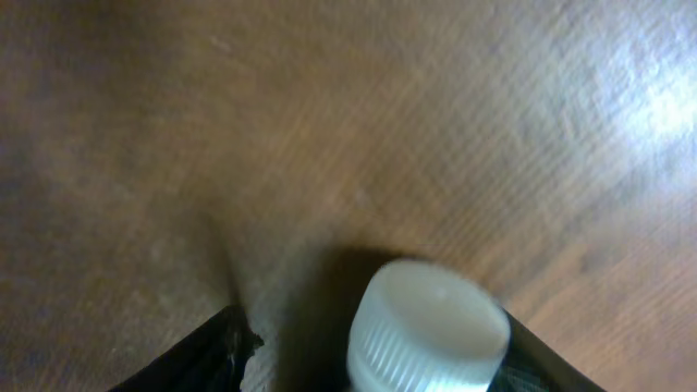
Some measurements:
Check the distance from my fingertips to the white bottle. Give it in m.
0.028m.

